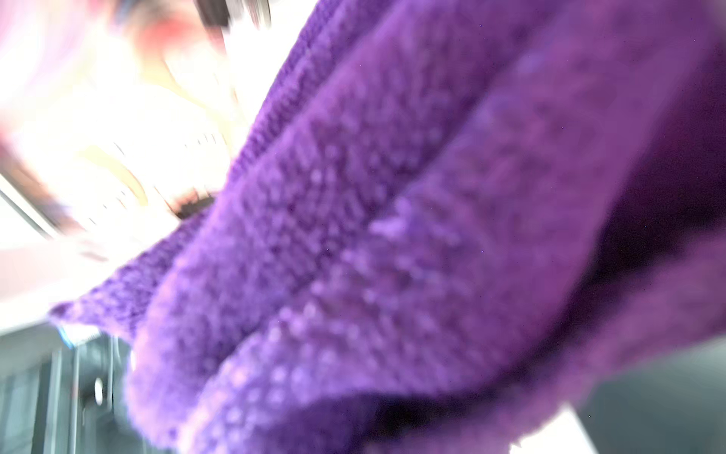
Q: Give me the depth of point (124, 332). (Unit: cm)
A: Looks like 6.1 cm.
Q: At what distance from the camera does point (501, 29) appear, in cm?
A: Roughly 6.1 cm from the viewpoint.
Q: From where this photo was taken, how far away is point (597, 63), in cm?
A: It's roughly 5.8 cm from the lens.
Q: Give the depth of point (596, 142) relative to the camera. (Unit: cm)
A: 5.9 cm, roughly.
Q: Work out how far point (86, 323) is from the camera's viewpoint. (Unit: cm)
A: Maybe 6.0 cm.
Q: What is the distance between point (86, 323) and point (124, 332), measured point to point, in cm?
A: Best guess: 0.9 cm.
Q: How far apart are point (597, 63) and point (596, 142) in real space, point to point, in cm?
A: Looks like 1.6 cm.
